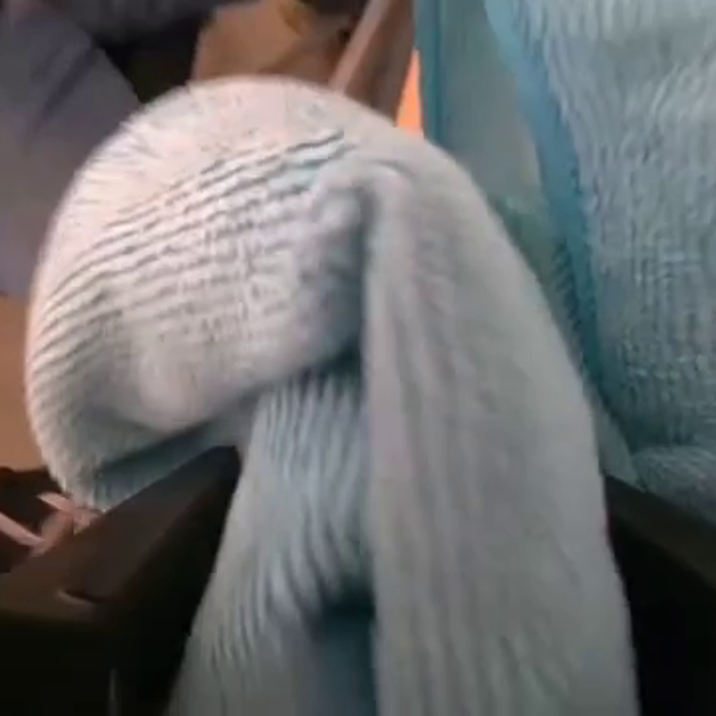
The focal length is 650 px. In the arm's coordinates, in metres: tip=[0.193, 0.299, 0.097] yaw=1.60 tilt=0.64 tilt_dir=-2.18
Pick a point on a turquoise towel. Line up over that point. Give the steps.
Turquoise towel: at (349, 398)
Going straight down, the gripper lands at: (395, 471)
Error right in the picture ≈ 0.007 m, ignoring height (the point only appears left of the landing spot because of the viewpoint)
Error up in the picture ≈ 0.014 m
Picture right, in the arm's axes = (cos(yaw), sin(yaw)) = (cos(1.60), sin(1.60)) = (-0.029, 1.000)
Picture up, in the arm's axes = (-sin(yaw), cos(yaw)) = (-1.000, -0.029)
Move = error right * picture right + error up * picture up = 0.007 * (-0.029, 1.000) + 0.014 * (-1.000, -0.029) = (-0.014, 0.007) m
New position = tip + move = (0.193, 0.299) + (-0.014, 0.007) = (0.179, 0.306) m
Length of the move = sqrt((-0.014)^2 + 0.007^2) = 0.016 m
Lined up to begin with (within 0.02 m)? 0.016 < 0.02, so yes
